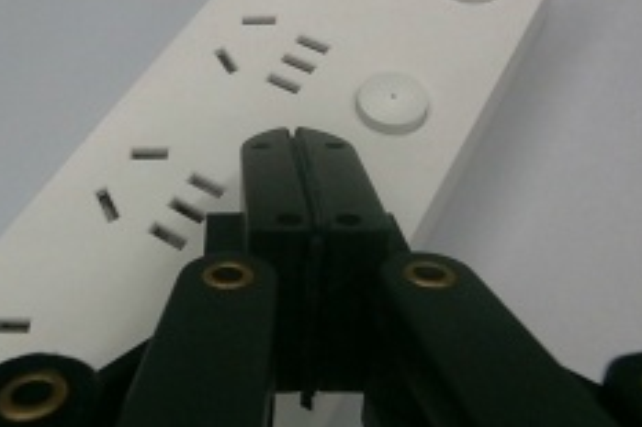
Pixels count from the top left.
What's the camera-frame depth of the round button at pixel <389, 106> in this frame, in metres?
Approximately 0.121 m.
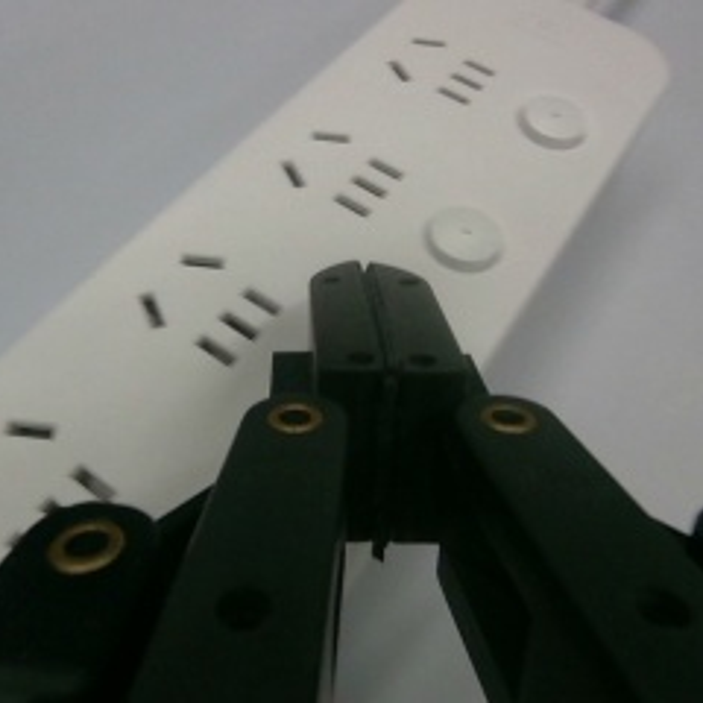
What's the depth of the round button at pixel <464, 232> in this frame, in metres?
Approximately 0.124 m.
